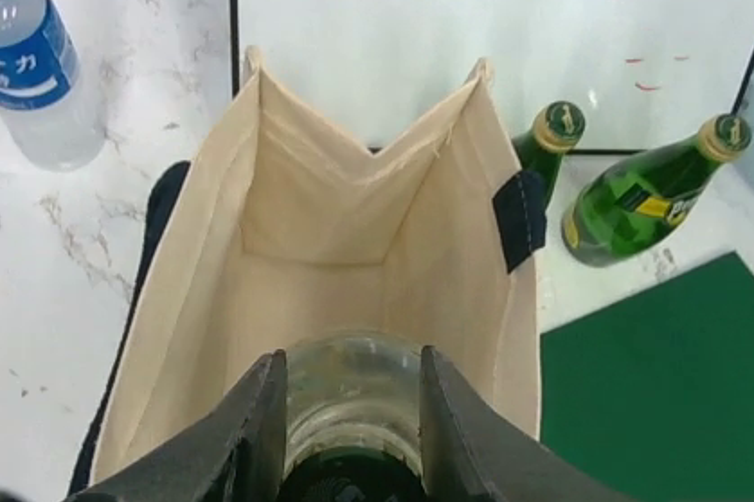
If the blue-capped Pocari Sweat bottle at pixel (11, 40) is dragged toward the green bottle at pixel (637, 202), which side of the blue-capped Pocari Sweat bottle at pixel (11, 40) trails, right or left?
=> left
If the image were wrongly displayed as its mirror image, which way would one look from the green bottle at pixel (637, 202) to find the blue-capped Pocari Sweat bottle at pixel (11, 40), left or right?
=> right
